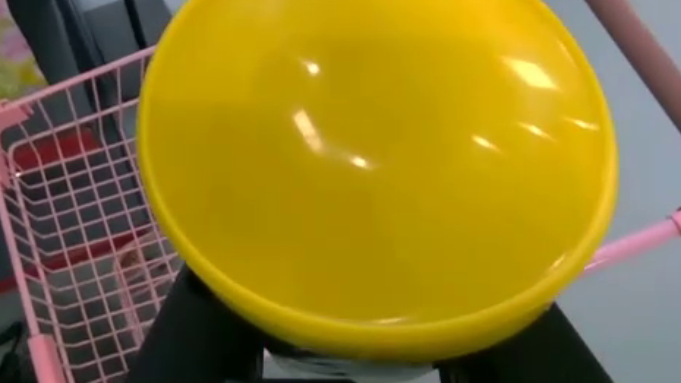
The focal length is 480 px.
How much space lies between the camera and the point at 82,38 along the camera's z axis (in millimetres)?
716

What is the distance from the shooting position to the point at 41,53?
677mm

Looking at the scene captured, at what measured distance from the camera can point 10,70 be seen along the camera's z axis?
0.60 metres

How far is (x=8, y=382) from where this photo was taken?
0.96 metres

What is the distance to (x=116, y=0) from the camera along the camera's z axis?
1.09m
